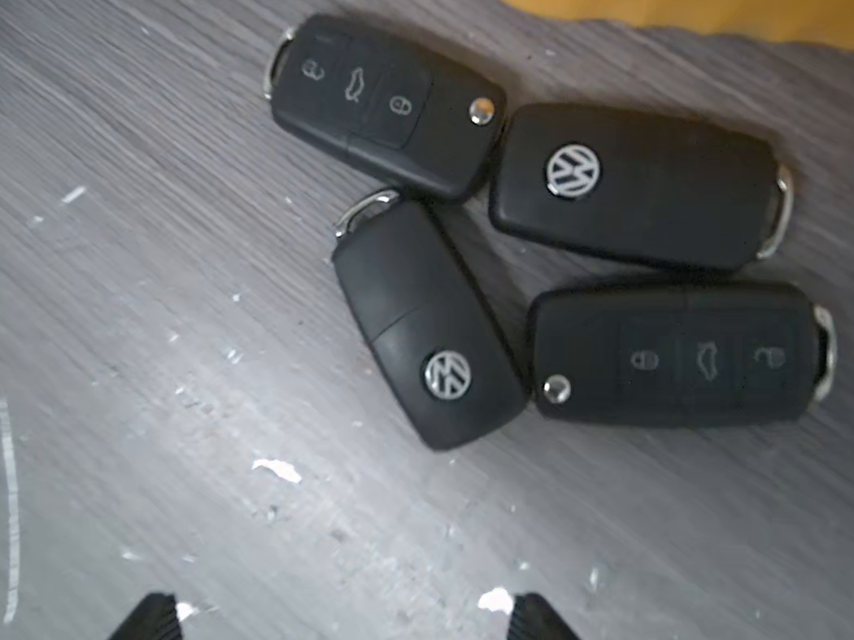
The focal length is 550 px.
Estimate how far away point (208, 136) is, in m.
0.185
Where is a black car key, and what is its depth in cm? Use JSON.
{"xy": [395, 108], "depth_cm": 15.0}
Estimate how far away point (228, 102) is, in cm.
18.2
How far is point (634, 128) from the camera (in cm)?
13.3
